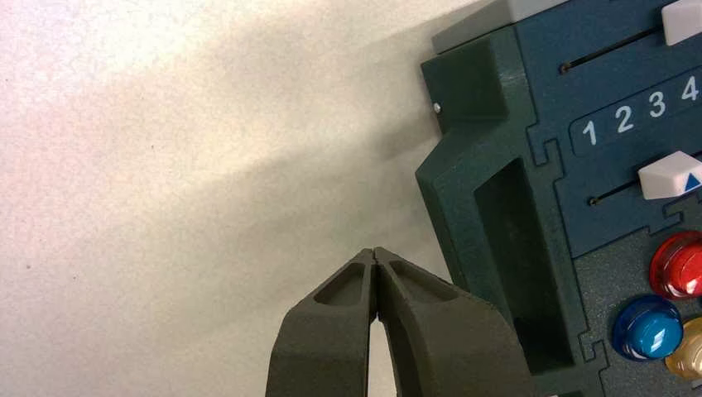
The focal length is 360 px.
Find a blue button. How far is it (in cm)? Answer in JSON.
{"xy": [646, 332], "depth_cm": 16.1}
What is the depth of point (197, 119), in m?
0.204
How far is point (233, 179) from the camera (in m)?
0.214
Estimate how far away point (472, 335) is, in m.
0.073
